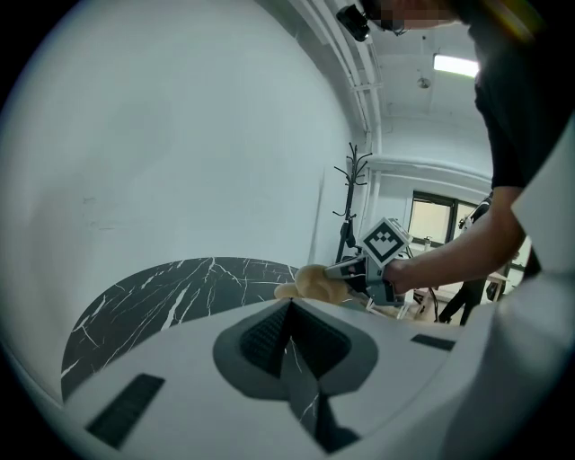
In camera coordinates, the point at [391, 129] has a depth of 66.5 in.
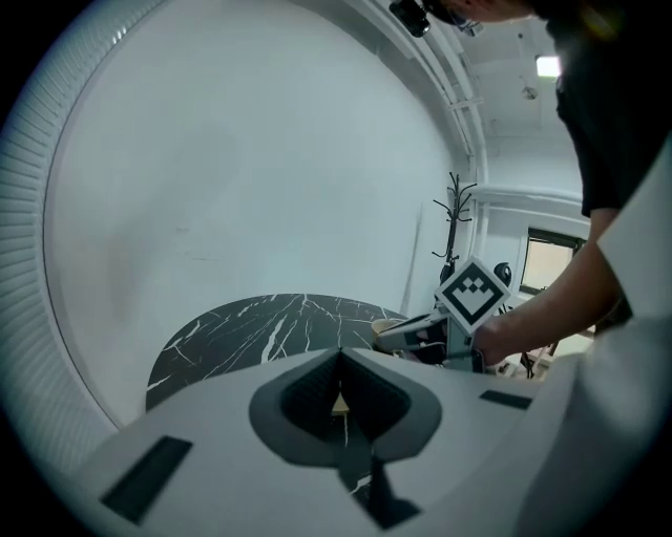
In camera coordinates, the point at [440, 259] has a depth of 70.5 in.
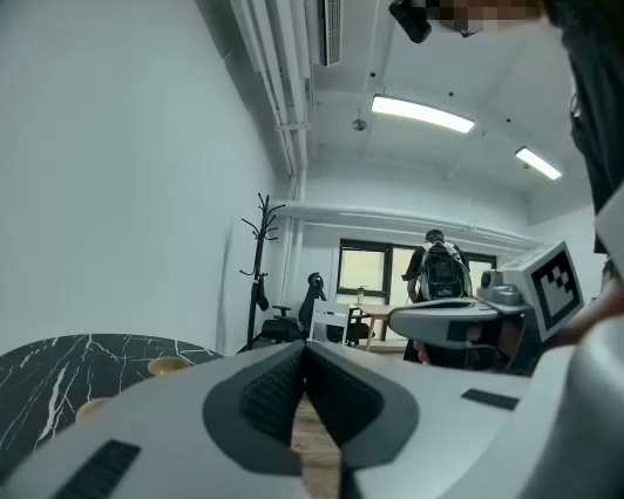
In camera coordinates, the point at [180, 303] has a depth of 36.5 in.
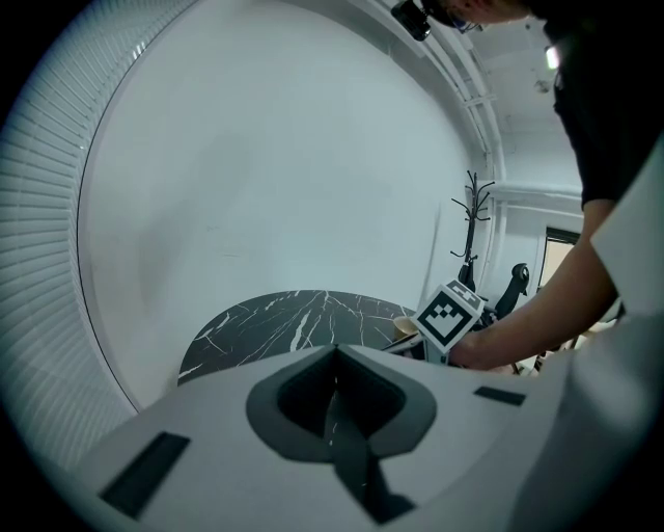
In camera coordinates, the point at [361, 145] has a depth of 29.0 in.
